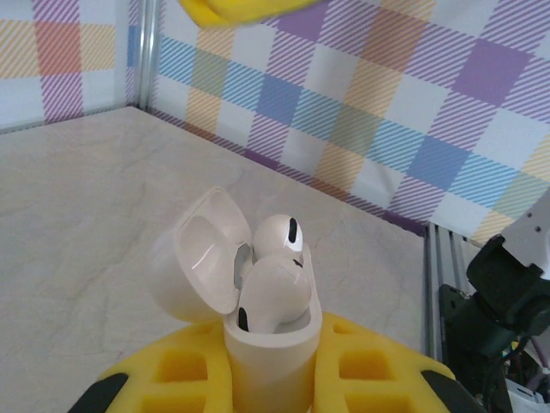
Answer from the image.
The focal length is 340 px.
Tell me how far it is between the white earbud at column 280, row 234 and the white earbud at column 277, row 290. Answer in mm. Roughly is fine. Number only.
15
